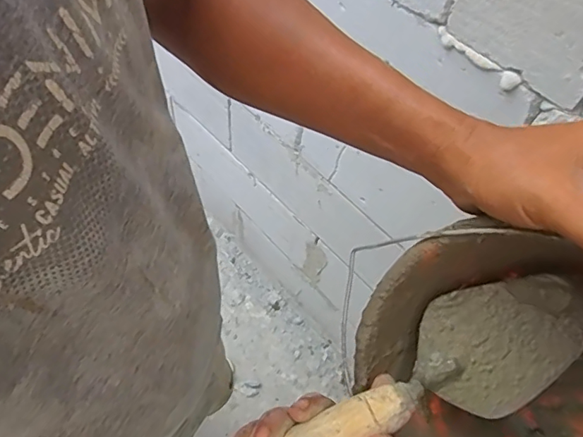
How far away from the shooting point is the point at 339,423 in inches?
12.71

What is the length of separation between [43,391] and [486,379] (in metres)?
0.299

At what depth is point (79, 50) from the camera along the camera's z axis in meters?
0.223

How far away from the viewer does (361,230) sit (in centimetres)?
97.8

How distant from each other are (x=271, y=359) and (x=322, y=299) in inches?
9.91

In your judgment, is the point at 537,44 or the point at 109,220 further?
the point at 537,44

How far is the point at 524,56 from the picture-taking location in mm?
560

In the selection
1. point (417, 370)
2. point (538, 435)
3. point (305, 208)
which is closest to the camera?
point (417, 370)

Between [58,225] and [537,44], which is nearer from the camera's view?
[58,225]

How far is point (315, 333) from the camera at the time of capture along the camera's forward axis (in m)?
1.431

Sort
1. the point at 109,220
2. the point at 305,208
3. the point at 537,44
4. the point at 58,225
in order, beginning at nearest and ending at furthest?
the point at 58,225
the point at 109,220
the point at 537,44
the point at 305,208

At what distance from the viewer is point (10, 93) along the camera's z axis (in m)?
0.193

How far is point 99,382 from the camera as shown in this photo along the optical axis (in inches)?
11.68

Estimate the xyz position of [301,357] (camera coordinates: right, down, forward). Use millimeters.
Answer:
(26, 392, 1400)

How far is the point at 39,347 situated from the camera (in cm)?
25.6

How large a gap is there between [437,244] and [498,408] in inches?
5.13

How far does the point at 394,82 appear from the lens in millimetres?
339

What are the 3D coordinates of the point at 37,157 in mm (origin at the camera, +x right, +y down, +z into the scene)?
(-108, -26, 209)

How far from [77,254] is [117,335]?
0.078m

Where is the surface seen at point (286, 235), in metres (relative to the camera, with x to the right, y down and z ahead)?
(-0.013, 0.043, 1.267)

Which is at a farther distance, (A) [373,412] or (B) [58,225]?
(A) [373,412]

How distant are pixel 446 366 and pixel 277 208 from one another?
87.8cm
